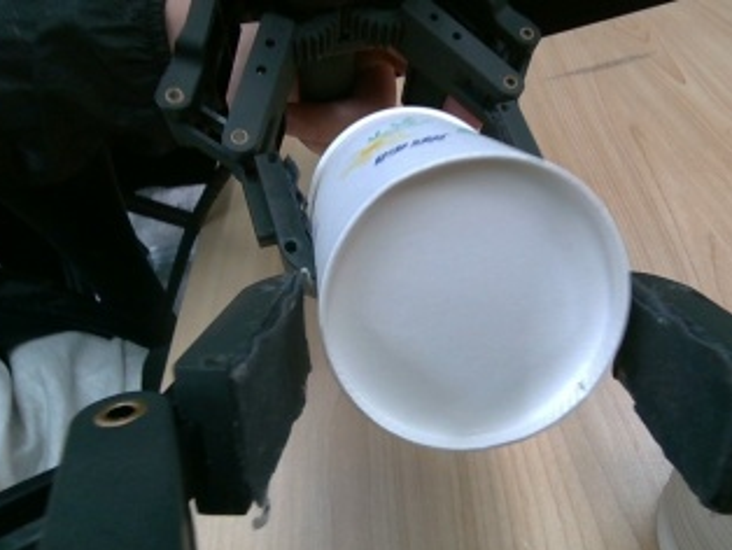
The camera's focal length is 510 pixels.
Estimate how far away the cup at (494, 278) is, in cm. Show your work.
Real span ≈ 5.1 cm
Endpoints: (318, 278), (630, 278)
Span in the image = 630 − 318 = 312 px
Distance = focal length × real span ÷ span in the image = 510 × 5.1 ÷ 312 = 8.3 cm
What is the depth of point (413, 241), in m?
0.08
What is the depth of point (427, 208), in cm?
8.0
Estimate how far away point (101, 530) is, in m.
0.05
